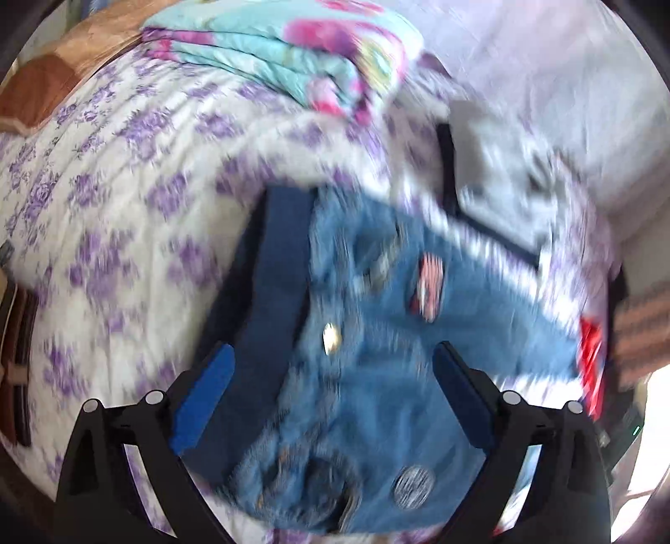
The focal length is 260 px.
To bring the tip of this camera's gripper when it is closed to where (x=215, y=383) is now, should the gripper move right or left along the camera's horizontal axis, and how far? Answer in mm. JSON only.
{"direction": "left", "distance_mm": 45}

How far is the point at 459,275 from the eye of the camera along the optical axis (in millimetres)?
276

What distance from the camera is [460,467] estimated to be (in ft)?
0.64

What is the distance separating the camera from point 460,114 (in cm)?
28.3

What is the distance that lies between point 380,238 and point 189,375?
0.20 metres

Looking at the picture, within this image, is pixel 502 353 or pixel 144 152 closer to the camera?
pixel 144 152

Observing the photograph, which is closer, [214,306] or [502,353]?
[214,306]

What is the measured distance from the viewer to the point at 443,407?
207 millimetres

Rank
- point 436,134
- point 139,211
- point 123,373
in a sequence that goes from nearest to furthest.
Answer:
point 123,373 → point 139,211 → point 436,134

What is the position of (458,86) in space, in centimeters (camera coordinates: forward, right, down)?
(44.1, 31.6, -47.1)

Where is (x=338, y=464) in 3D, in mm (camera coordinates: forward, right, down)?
(169, 6, 155)

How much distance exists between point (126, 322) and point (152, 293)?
0.103ft

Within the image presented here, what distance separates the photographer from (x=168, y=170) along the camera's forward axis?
18.6 centimetres

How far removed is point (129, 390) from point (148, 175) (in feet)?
0.61

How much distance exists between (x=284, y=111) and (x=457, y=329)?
1.048ft

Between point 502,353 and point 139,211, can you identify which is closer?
point 139,211

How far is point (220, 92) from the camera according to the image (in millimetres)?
237

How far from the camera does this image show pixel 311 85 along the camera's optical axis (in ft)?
0.79

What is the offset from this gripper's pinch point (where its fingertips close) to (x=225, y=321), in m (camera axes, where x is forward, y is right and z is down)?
(0.038, -0.075, -0.003)

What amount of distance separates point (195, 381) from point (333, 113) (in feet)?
1.03

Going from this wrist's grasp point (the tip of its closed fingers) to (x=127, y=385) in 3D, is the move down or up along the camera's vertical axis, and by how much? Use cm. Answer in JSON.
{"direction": "down", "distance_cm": 4.3}

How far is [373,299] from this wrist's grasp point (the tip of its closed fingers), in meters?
0.10

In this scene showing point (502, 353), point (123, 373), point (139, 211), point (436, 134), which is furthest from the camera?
point (436, 134)

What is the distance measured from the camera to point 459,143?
0.27 metres

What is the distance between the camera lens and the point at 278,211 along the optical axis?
19.8 centimetres

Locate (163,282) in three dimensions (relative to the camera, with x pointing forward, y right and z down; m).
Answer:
(0.161, -0.125, 0.004)

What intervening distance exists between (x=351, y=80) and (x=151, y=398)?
0.33m
